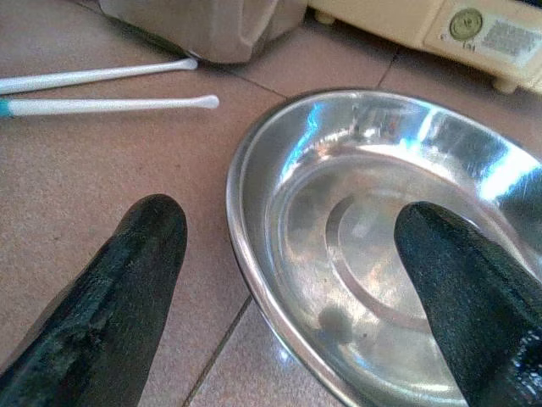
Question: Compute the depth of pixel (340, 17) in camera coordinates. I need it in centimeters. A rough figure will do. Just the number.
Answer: 26

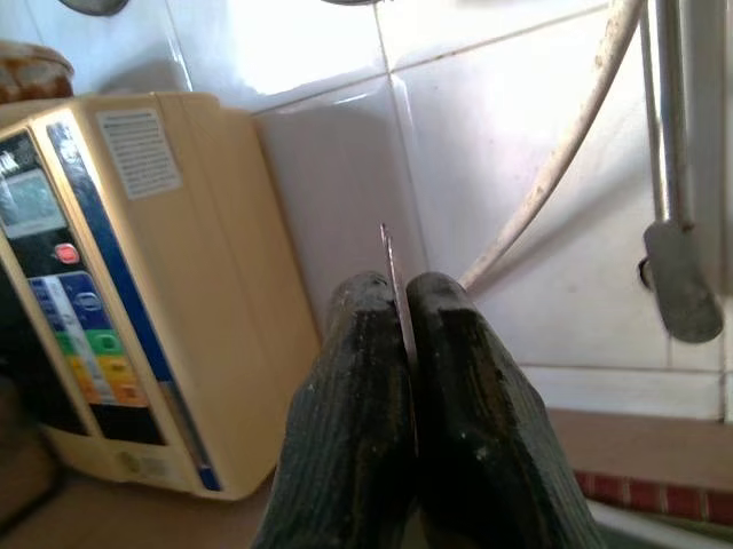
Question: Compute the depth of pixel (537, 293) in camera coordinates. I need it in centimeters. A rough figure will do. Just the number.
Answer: 34

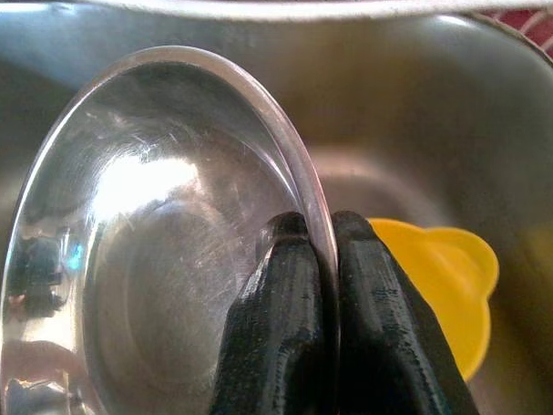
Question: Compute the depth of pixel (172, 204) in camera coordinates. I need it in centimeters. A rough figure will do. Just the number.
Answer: 15

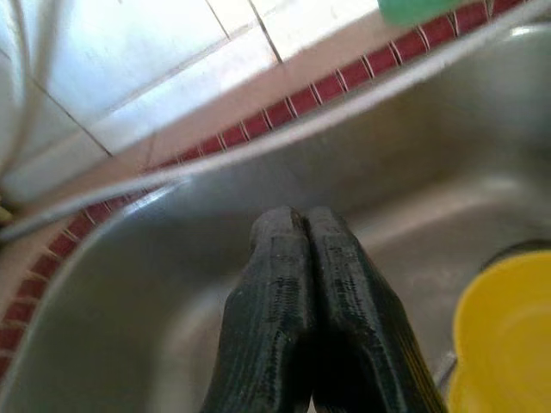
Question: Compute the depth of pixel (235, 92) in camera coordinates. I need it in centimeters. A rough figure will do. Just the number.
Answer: 30

